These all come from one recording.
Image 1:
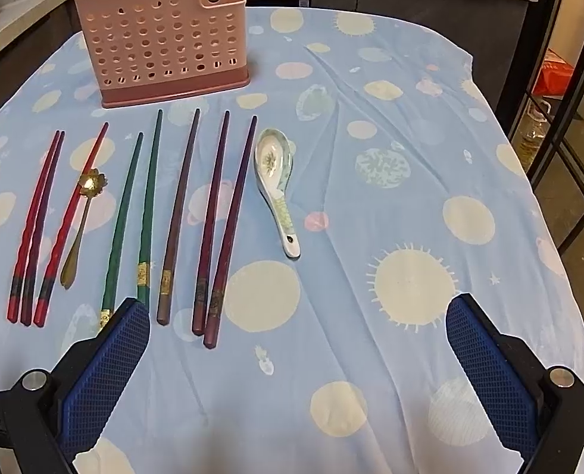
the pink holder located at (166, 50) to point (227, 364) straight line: 323 mm.
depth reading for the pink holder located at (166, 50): 347 mm.
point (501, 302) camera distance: 241 mm.
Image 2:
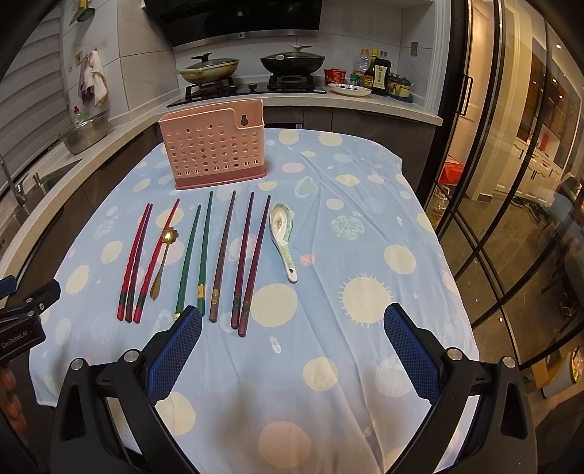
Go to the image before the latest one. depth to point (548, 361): 208 mm.
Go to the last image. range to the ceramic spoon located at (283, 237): 310 mm.
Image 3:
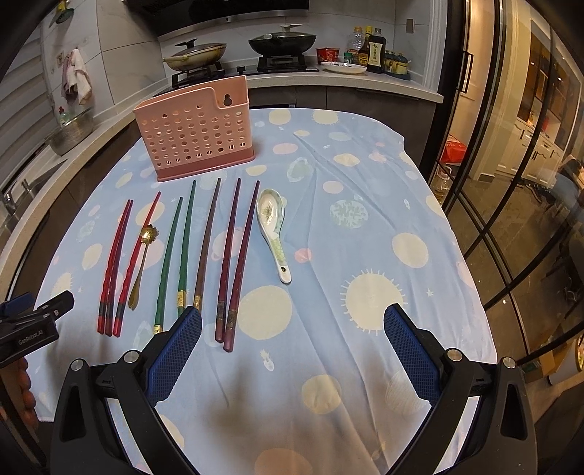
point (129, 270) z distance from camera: 227 mm.
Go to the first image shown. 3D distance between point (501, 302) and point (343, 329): 122 mm.
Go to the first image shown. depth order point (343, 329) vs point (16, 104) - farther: Point (16, 104).
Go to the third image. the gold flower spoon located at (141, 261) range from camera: 239 mm.
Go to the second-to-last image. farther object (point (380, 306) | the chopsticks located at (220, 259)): The chopsticks located at (220, 259).
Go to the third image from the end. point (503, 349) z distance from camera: 80 mm.
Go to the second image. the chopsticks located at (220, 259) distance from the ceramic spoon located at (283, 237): 89 mm.
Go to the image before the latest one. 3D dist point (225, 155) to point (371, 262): 301 mm.
